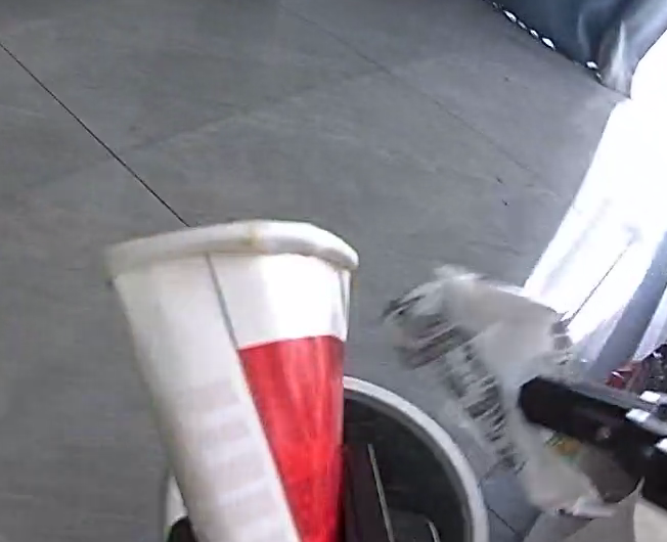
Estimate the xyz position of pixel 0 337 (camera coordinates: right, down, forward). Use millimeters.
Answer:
(-429, 84, 728)

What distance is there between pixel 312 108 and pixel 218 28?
39.1 cm

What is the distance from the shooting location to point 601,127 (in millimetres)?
1796

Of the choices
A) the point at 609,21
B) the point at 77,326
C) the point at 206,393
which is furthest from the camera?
the point at 609,21

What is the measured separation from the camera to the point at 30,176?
37.09 inches

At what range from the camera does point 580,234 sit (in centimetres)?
132.2

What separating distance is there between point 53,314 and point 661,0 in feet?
6.92

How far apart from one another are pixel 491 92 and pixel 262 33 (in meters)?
0.65

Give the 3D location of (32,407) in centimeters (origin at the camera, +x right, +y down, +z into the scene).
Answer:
(-36.0, 16.2, 67.9)

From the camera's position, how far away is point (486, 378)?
0.22 m

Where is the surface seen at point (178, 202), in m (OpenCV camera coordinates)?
(-0.251, -0.112, 1.000)

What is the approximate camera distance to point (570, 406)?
7.96 inches

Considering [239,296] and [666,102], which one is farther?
[666,102]

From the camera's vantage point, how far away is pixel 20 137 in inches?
39.46

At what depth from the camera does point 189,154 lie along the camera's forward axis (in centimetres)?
109.6

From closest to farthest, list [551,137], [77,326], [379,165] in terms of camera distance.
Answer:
[77,326] → [379,165] → [551,137]

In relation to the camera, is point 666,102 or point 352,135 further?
point 666,102

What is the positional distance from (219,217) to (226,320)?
0.95 m

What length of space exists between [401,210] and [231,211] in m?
0.33

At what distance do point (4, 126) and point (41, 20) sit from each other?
17.89 inches

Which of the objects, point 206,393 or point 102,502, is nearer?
point 206,393

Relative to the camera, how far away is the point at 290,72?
141.3 centimetres

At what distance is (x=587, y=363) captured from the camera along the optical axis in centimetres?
104.1
